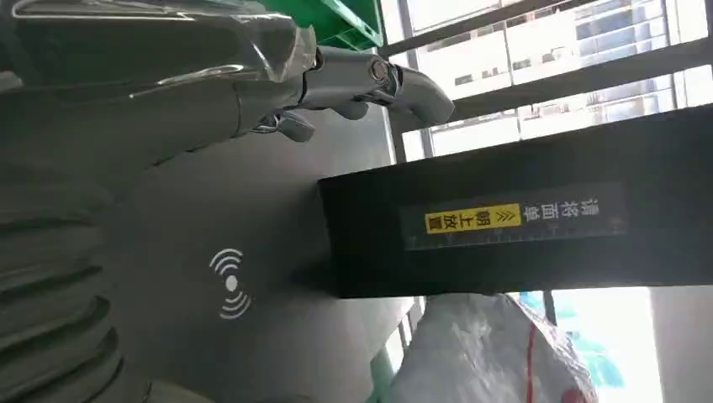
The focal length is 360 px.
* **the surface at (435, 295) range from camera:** 15.1 in
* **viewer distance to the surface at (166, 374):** 8.7 in
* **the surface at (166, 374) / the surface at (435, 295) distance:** 10.1 in
